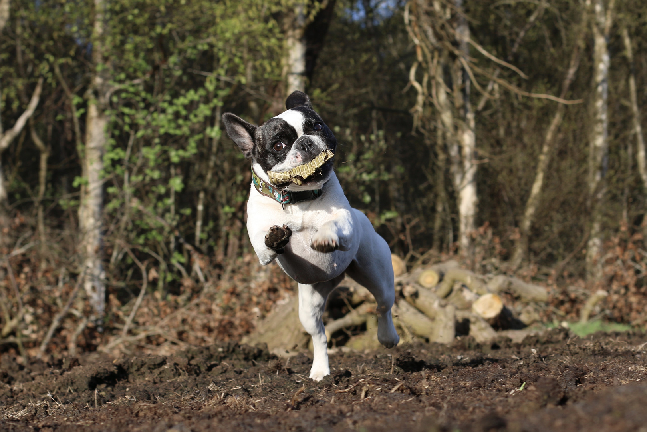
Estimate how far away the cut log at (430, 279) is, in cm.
786.7
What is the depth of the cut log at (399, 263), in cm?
817.2
